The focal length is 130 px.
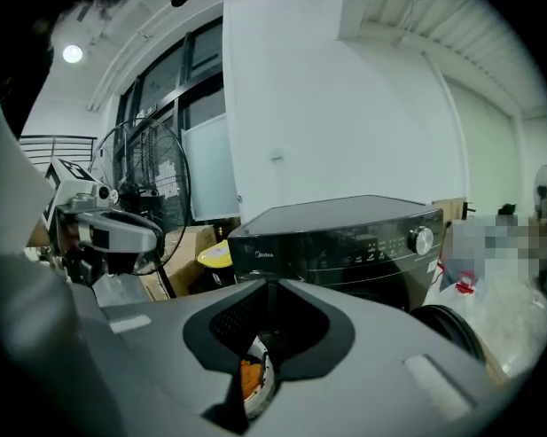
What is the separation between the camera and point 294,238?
0.288 metres

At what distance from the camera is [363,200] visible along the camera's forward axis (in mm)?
523

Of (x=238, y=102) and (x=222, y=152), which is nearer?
(x=238, y=102)

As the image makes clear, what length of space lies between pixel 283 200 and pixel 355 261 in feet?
2.685

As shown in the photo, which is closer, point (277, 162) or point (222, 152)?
point (277, 162)

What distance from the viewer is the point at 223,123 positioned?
1.312 m

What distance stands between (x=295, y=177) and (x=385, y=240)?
0.822 m

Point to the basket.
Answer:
[266, 388]

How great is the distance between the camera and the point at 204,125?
1.367 m

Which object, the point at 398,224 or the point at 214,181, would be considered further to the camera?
the point at 214,181

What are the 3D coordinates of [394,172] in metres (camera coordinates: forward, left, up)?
(0.794, -0.930, 0.352)

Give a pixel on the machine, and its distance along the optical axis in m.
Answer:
(347,245), 0.262 m

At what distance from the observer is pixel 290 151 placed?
37.03 inches

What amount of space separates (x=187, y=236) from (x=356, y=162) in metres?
1.593

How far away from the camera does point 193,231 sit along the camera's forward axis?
47.43 inches

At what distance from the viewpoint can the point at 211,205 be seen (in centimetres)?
157.4

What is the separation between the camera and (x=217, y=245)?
3.706ft

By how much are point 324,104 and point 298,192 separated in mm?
732

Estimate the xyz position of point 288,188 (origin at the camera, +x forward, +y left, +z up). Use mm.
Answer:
(1009, -115, 232)
